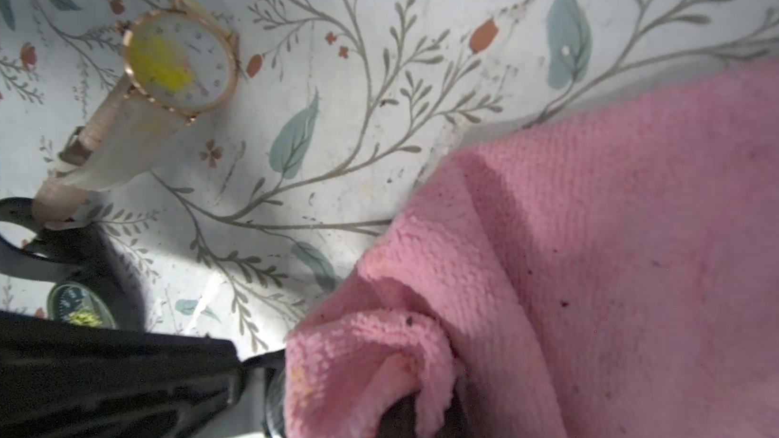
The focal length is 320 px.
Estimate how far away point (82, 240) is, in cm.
14.3
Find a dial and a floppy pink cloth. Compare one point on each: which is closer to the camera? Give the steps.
Dial: pixel (180, 63), depth ≈ 10.9 cm
Floppy pink cloth: pixel (642, 263), depth ≈ 8.3 cm
Comparison: 8.3 < 10.9
Answer: floppy pink cloth
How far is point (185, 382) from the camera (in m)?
0.082
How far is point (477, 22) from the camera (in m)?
0.098
